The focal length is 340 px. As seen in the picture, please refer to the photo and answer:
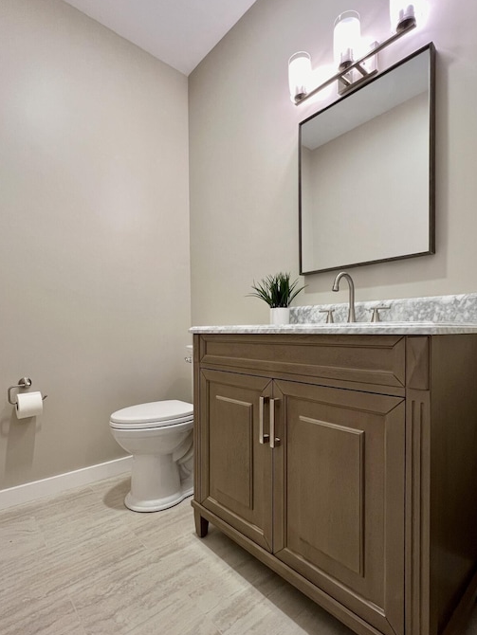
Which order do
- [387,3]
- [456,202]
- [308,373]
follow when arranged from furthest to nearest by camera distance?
[387,3], [456,202], [308,373]

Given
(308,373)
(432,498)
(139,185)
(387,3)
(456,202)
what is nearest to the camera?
(432,498)

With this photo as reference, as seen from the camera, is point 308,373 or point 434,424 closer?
point 434,424

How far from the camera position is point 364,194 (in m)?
1.43

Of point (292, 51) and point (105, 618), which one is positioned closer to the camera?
point (105, 618)

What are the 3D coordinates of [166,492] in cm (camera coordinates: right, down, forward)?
(-36, 87, 164)

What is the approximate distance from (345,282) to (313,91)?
84cm

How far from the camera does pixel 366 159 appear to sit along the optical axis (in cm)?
143

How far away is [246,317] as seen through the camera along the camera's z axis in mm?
1999

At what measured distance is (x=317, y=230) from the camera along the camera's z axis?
161 cm

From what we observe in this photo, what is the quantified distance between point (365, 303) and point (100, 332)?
147 centimetres

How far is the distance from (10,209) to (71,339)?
0.71 metres

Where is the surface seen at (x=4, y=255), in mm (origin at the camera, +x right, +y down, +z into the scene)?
(-1152, -299, 1695)

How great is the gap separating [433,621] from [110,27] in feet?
9.76

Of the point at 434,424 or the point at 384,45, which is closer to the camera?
the point at 434,424

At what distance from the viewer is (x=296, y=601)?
3.38 ft

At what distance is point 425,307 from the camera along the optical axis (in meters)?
1.20

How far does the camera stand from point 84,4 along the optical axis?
6.45 feet

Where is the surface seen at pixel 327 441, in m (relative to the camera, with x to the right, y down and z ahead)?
(0.24, 0.33, 0.89)

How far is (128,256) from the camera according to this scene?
2141 millimetres

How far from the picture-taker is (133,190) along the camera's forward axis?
218cm

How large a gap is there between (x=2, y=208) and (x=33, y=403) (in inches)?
38.0

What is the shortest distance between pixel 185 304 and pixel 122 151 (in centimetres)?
102
